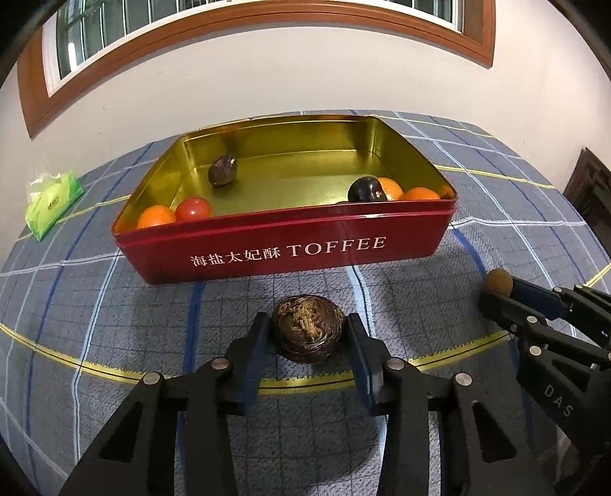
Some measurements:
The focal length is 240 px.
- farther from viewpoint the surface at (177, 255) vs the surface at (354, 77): the surface at (354, 77)
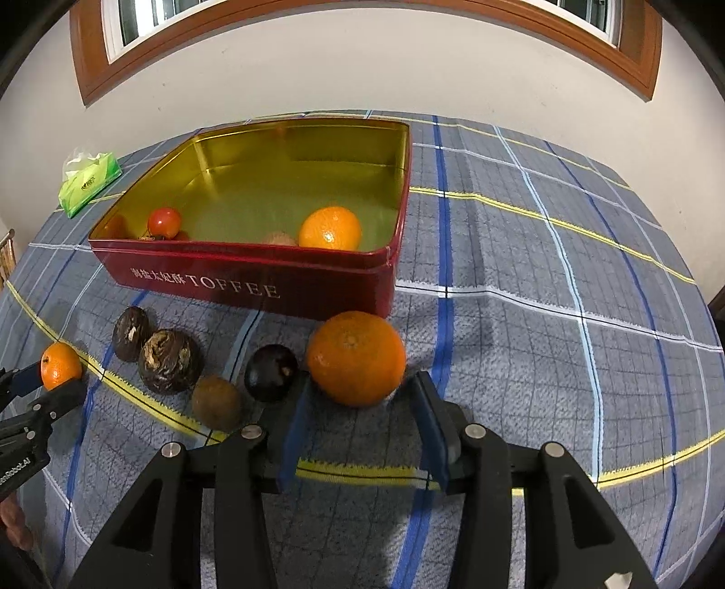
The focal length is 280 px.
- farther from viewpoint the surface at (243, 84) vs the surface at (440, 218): the surface at (243, 84)
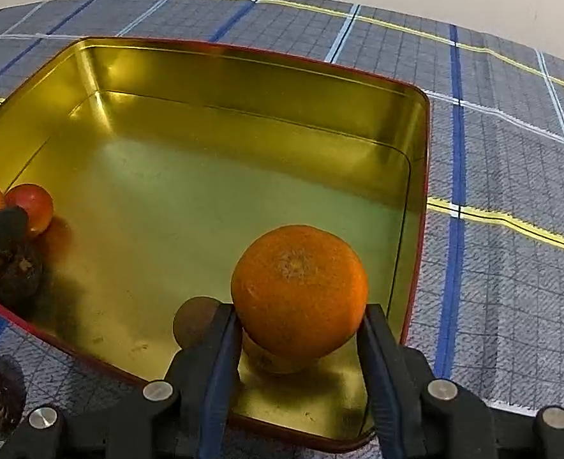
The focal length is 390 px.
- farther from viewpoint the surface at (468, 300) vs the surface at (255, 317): the surface at (468, 300)
